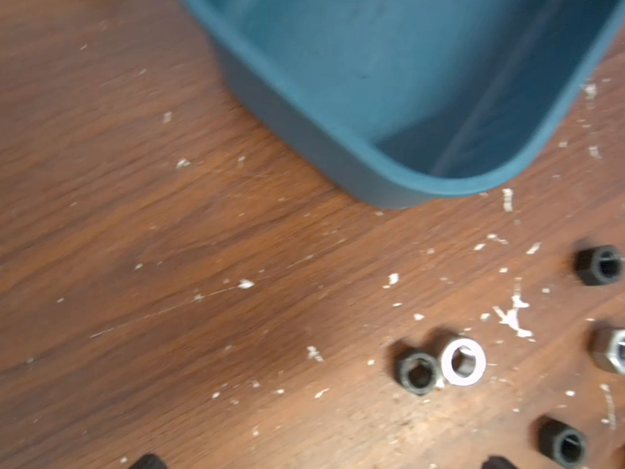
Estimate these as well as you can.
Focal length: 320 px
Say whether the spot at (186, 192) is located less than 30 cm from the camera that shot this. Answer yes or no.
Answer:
yes
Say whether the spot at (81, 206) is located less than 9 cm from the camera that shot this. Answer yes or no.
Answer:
no
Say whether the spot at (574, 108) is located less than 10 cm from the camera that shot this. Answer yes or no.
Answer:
no
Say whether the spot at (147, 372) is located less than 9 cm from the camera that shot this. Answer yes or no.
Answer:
no
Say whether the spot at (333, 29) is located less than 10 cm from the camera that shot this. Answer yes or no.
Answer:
no
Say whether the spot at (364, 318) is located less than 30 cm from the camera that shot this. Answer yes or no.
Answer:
yes
